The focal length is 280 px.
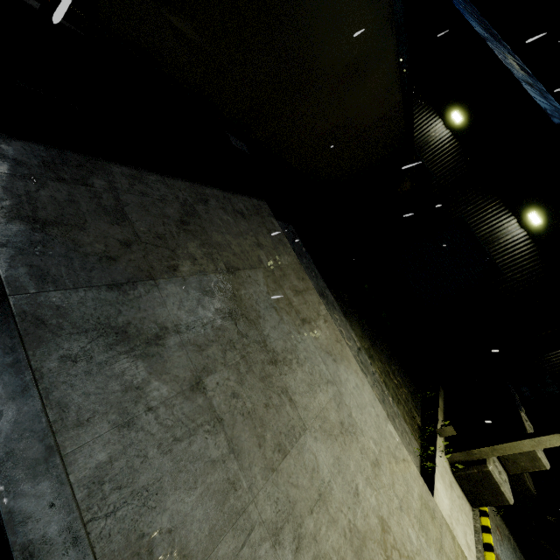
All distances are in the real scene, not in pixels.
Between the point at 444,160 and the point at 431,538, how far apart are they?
41.7ft

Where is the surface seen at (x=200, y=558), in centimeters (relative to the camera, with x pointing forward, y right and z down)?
(220, -62, 219)

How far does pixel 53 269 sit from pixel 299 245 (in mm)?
6730

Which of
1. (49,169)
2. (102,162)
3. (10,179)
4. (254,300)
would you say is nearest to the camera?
(10,179)

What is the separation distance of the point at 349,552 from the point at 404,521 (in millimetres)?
1684

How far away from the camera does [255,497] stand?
9.12 feet

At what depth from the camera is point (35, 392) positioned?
196 cm

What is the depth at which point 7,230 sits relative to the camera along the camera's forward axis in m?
2.36

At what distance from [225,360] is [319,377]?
6.43ft

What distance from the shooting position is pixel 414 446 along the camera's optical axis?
24.3ft

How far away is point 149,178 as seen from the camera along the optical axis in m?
4.03

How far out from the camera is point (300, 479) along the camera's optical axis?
3.30m

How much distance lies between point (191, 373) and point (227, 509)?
1.26m

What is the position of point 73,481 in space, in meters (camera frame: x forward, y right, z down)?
(1.89, -1.39, 1.36)

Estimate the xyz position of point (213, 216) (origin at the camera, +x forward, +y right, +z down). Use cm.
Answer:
(474, -113, -107)

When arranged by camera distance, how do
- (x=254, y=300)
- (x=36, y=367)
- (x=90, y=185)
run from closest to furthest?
(x=36, y=367) < (x=90, y=185) < (x=254, y=300)

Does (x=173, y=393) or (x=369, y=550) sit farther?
(x=369, y=550)

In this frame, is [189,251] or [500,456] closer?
[189,251]

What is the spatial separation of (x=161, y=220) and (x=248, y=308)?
1.72 metres

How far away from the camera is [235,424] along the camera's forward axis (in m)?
3.04

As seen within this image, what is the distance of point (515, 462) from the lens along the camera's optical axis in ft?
24.3

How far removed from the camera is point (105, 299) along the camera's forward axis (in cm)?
268

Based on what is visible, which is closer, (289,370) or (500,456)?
(289,370)
